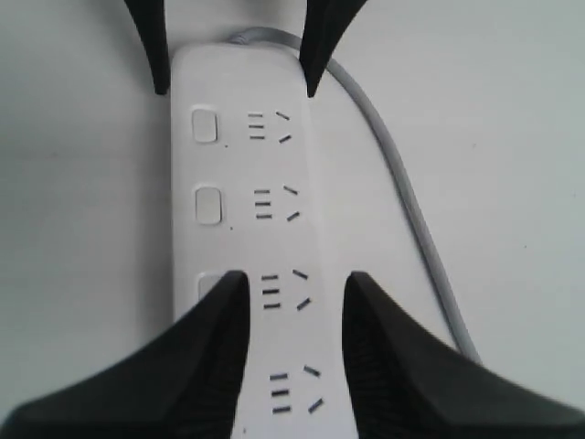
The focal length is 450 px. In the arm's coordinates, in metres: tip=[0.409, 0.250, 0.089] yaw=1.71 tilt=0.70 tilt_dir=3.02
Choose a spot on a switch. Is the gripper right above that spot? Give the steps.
Switch: at (204, 279)
Spot straight below the gripper: (253, 335)
Gap right in the image ~ -0.021 m
Gap up in the image ~ 0.023 m
Image right, in the arm's axes = (cos(yaw), sin(yaw)) = (cos(1.71), sin(1.71)) = (-0.139, 0.990)
Image up, in the arm's axes = (-sin(yaw), cos(yaw)) = (-0.990, -0.139)
Move = gap right * image right + gap up * image up = -0.021 * (-0.139, 0.990) + 0.023 * (-0.990, -0.139) = (-0.020, -0.024) m
New position = tip + move = (0.409, 0.250) + (-0.020, -0.024) = (0.389, 0.226) m
Length of the move = sqrt((-0.020)**2 + (-0.024)**2) = 0.031 m
Lined up (within 0.02 m)? 0.031 >= 0.02, so no
